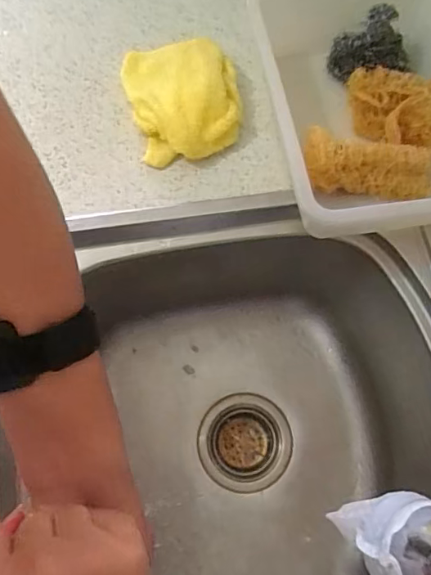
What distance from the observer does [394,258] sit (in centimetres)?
48.5

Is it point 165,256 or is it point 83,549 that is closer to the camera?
point 83,549

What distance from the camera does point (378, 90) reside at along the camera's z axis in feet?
1.575

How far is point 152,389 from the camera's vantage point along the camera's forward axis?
624 millimetres

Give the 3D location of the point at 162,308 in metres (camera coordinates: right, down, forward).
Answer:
(-0.062, 0.025, 0.619)

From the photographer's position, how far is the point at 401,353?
20.45 inches

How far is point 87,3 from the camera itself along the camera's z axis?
571 millimetres

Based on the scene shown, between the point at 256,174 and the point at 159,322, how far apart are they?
0.728ft

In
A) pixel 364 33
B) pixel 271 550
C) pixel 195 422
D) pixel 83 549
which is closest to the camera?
pixel 83 549

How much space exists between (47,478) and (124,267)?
12.47 inches

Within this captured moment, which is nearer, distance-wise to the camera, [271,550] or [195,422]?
[271,550]

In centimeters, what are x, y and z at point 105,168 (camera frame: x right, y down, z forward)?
(-10.5, -11.5, 50.1)

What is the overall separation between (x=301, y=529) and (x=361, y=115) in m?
0.436

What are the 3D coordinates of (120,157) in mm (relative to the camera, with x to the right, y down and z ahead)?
(-91, -126, 505)

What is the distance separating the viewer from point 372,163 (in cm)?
45.8

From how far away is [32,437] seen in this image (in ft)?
0.919

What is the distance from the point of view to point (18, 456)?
283 mm

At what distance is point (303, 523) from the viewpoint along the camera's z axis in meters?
0.564

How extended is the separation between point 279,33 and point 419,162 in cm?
19.7

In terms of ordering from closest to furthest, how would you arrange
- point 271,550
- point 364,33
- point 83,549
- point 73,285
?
1. point 83,549
2. point 73,285
3. point 364,33
4. point 271,550

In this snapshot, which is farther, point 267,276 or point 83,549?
point 267,276

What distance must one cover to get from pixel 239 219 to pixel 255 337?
199mm

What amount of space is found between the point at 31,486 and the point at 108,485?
0.041 m
